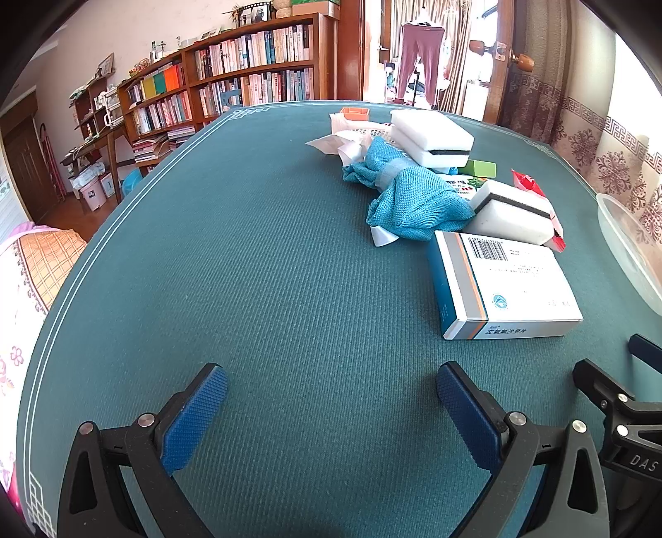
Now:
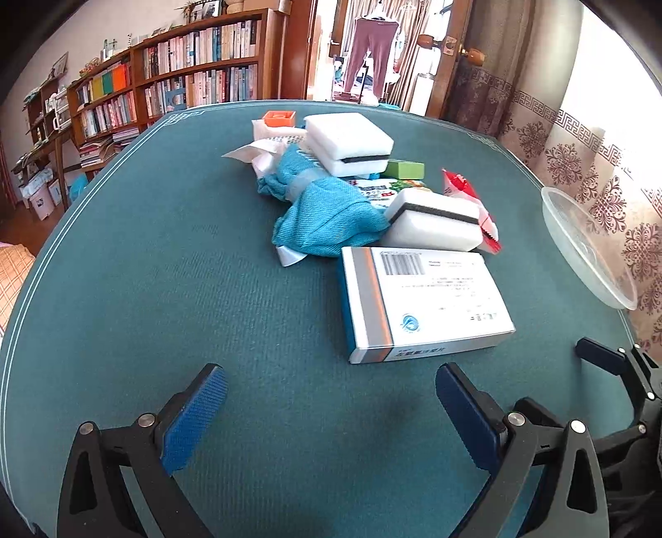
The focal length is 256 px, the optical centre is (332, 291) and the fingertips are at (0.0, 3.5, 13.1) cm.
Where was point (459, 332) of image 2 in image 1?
[539, 314]
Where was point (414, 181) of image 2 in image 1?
[487, 179]
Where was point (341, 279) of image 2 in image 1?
[434, 260]
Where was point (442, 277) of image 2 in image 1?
[522, 265]
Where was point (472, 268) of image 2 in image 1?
[545, 260]
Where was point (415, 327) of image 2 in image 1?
[504, 306]
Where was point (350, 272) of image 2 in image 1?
[444, 253]
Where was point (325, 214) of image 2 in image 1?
[420, 198]
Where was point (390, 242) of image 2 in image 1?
[476, 230]
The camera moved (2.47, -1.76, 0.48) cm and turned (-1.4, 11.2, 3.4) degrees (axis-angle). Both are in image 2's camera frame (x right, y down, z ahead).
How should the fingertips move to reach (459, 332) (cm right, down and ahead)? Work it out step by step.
Match in image 1: (539, 314)
Lens distortion: significant, but it mostly cancels in the depth
Without the rotation = (539, 314) rotated by (1.4, -11.2, -3.4) degrees = (467, 296)
Shift in y = 296 - 332 = -36 px
Pixels from centre = 296 - 291 = 5 px
Depth = (focal length * move down - pixels from centre * move ahead) / shift = (256 * (-1.76) - 5 * 0.48) / (-36) = (-450.56 - 2.4) / (-36) = -452.96 / (-36) = 12.6 cm
Right of the camera ~ 6.9 cm
Down from the camera ~ 2.2 cm
Offset = (right, down, depth) - fingertips = (6.9, 2.2, 12.6) - (0.0, 3.5, 13.1) = (6.9, -1.3, -0.5) cm
Would the fingertips close on that exact spot? no
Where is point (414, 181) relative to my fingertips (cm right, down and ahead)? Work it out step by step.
Match in image 1: (487, 179)
Lens distortion: too large to triangulate
Estimated depth ~ 20.2 cm
Right of the camera ~ 7.2 cm
Down from the camera ~ -9.6 cm
Offset = (right, down, depth) - fingertips = (7.2, -9.6, 20.2) - (0.0, 3.5, 13.1) = (7.2, -13.1, 7.1) cm
Would the fingertips close on that exact spot? no
